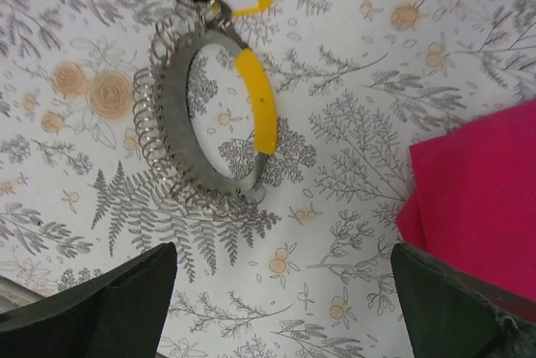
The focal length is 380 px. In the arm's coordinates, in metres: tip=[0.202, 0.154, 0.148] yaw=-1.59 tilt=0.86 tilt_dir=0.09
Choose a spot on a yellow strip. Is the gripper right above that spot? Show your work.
Yellow strip: pixel (248, 64)
Spot straight below the gripper: (311, 224)
Error right in the image: about -0.047 m
Error up in the image: about 0.123 m
Image right, in the arm's axes = (cos(yaw), sin(yaw)) = (cos(-1.59), sin(-1.59)) = (-0.019, -1.000)
Image up, in the arm's axes = (-sin(yaw), cos(yaw)) = (1.000, -0.019)
Move = error right * image right + error up * image up = -0.047 * (-0.019, -1.000) + 0.123 * (1.000, -0.019) = (0.124, 0.045) m
Target = tip + move = (0.202, 0.154) + (0.124, 0.045) = (0.326, 0.199) m
Distance to move = sqrt(0.124^2 + 0.045^2) = 0.132 m
Lined up (within 0.02 m)? 0.132 >= 0.02, so no
